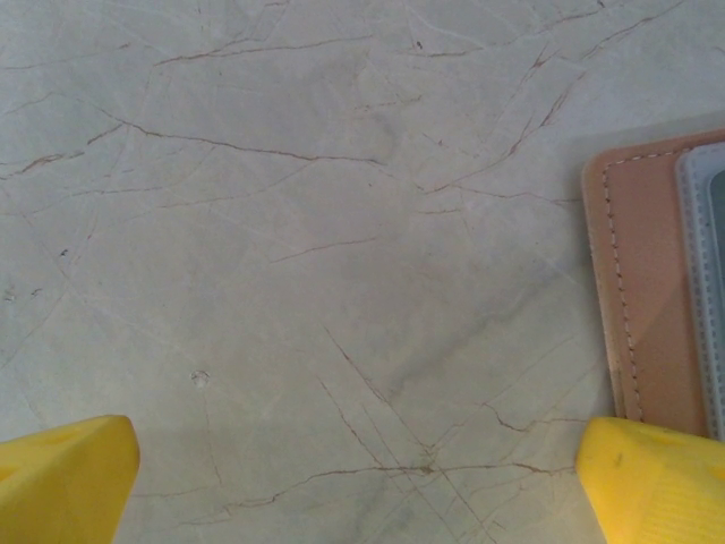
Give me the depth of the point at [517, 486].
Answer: 9.5cm.
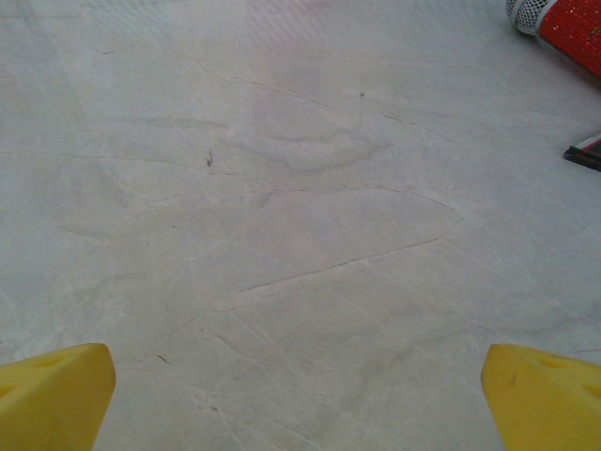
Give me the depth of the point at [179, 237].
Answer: 17.4cm.
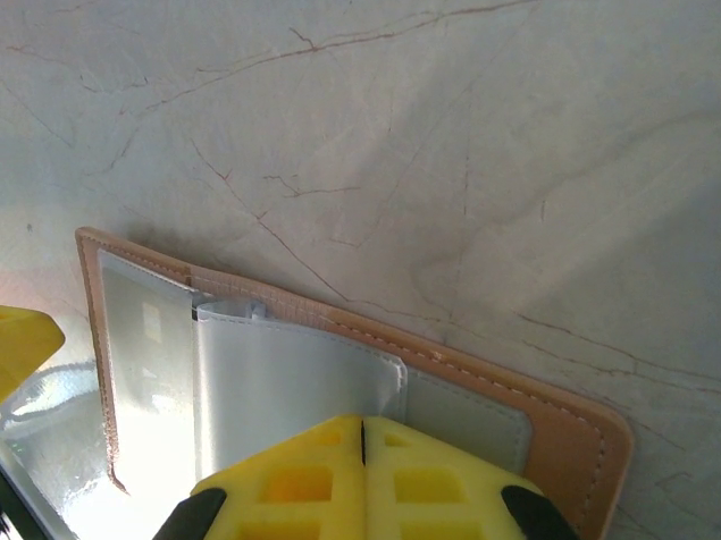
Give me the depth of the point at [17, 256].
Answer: 21.0cm.
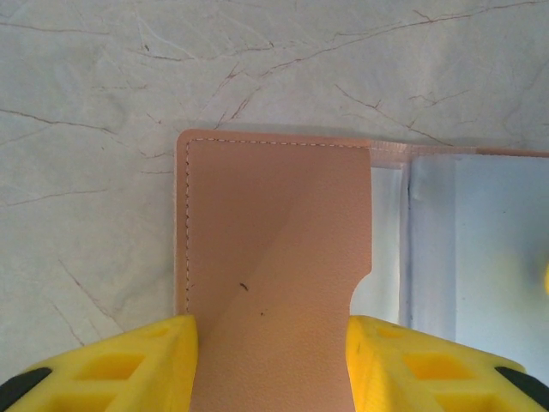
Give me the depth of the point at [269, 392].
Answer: 10.2cm.
